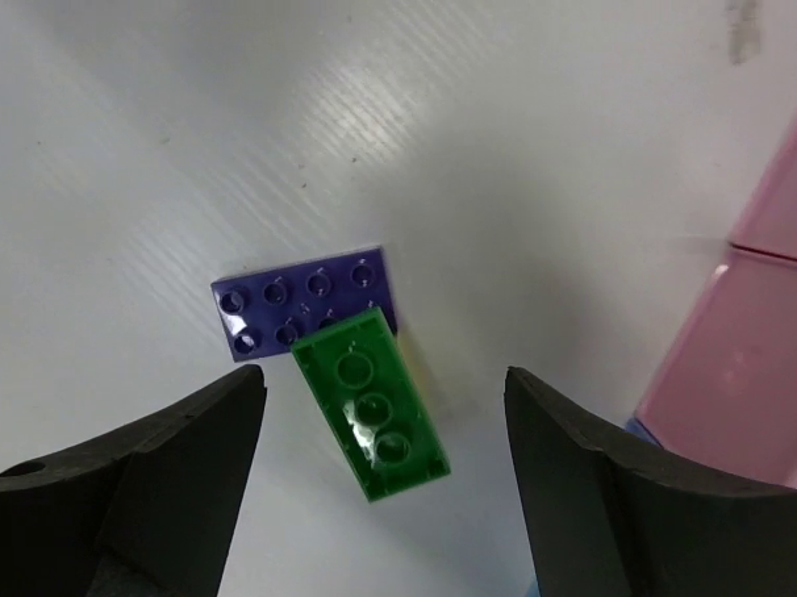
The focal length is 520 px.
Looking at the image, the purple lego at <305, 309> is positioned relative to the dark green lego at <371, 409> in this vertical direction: up.
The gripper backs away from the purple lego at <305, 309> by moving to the right.
